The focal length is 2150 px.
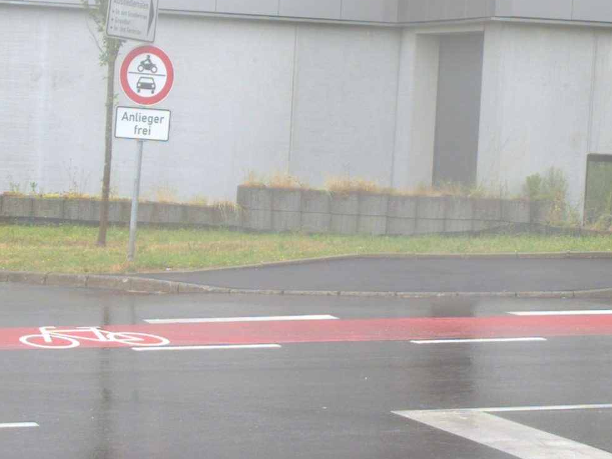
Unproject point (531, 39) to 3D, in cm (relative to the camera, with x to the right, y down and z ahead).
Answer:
(307, -258, 2936)

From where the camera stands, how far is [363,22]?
111 ft

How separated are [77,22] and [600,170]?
8.59 meters

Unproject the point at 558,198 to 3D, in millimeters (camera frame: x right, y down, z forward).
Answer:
(3420, -426, 29203)

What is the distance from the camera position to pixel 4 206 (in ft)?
90.4

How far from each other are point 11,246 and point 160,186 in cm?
950

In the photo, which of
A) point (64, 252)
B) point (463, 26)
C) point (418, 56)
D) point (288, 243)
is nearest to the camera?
point (64, 252)

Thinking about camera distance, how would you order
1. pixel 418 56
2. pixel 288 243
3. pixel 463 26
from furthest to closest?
1. pixel 418 56
2. pixel 463 26
3. pixel 288 243

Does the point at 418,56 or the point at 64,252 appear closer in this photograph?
the point at 64,252

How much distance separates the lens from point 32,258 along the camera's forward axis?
21868mm

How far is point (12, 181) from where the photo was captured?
3303 centimetres

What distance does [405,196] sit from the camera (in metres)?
28.7

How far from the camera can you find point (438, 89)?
110 feet

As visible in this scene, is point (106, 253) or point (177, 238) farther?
point (177, 238)

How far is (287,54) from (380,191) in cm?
565

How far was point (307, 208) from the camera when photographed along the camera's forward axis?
28.4m

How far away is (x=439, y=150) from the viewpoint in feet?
110

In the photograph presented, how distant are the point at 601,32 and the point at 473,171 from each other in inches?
155

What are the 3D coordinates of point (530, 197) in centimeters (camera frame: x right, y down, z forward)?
(305, -43, 2930)

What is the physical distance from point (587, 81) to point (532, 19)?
1.23 meters

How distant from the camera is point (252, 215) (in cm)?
2827

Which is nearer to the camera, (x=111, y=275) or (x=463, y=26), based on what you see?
(x=111, y=275)

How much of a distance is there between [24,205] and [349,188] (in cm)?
431
